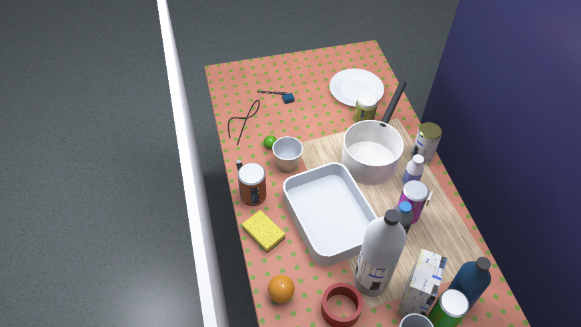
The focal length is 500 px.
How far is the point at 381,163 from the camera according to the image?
59.05 inches

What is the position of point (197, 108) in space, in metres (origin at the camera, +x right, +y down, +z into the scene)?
(-0.462, -0.272, 2.499)

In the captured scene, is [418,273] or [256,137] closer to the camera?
[418,273]

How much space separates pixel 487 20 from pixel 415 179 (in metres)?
0.662

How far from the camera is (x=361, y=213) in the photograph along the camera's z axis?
4.577ft

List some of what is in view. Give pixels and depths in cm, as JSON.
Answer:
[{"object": "can", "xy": [252, 184], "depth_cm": 132.2}, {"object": "bottle", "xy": [472, 279], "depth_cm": 111.3}, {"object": "bin", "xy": [328, 212], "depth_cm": 139.5}, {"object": "pot", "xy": [373, 147], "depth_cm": 153.9}]

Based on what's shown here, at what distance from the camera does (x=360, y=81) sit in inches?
67.55

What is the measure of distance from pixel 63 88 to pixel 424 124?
6.324 feet

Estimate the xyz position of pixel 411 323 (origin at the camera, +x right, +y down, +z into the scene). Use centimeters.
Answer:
(28.1, 37.1, 116.7)

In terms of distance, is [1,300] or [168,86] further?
[168,86]

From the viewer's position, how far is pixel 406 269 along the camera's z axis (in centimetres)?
129.7

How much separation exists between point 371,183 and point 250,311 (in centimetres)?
75.3

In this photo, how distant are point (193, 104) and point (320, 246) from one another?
140.7 cm

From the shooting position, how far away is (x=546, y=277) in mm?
1619

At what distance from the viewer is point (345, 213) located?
139.3cm

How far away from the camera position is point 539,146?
1532 millimetres

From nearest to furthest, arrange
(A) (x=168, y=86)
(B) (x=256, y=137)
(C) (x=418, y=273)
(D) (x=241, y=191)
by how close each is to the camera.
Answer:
1. (C) (x=418, y=273)
2. (D) (x=241, y=191)
3. (B) (x=256, y=137)
4. (A) (x=168, y=86)

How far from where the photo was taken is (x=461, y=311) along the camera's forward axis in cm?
110.5
